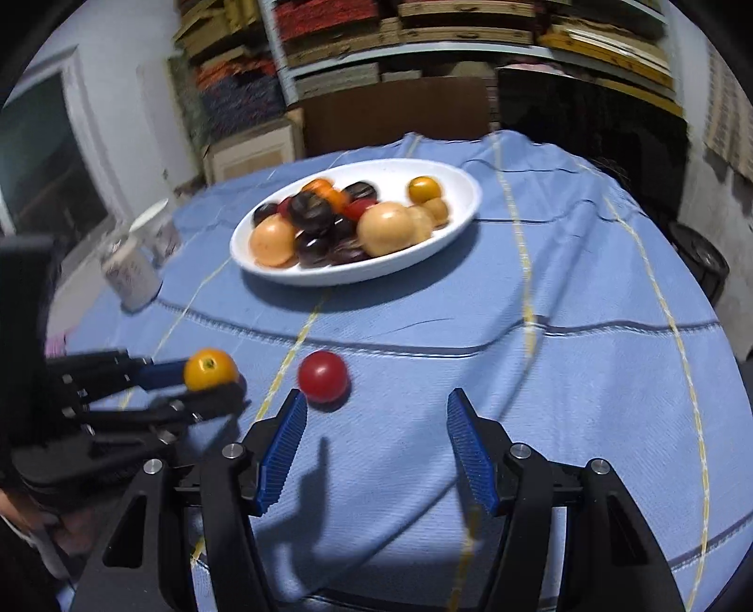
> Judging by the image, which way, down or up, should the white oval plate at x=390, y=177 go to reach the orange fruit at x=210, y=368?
down
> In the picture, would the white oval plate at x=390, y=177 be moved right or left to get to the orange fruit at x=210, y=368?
left
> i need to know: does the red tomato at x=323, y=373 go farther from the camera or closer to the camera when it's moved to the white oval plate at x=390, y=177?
farther
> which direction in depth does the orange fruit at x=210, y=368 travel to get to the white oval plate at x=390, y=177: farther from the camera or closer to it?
farther
